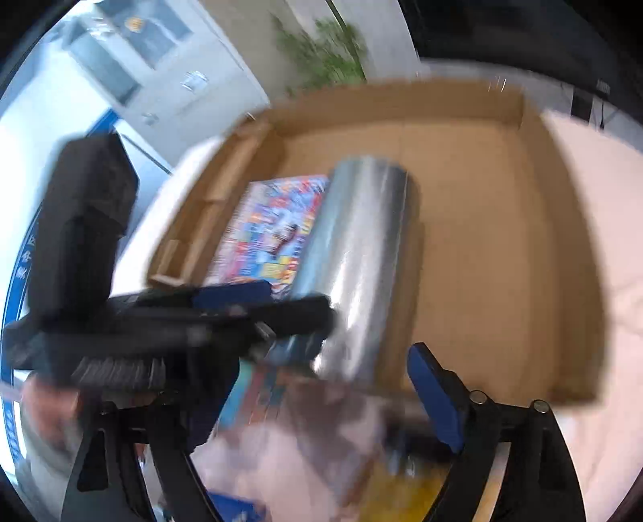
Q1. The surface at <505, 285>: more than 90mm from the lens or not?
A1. Yes.

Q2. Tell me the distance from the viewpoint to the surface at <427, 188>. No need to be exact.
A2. That's 262mm.

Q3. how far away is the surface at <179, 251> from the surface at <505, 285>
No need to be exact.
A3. About 402mm.

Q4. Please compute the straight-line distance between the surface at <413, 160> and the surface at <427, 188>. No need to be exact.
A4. Around 53mm.

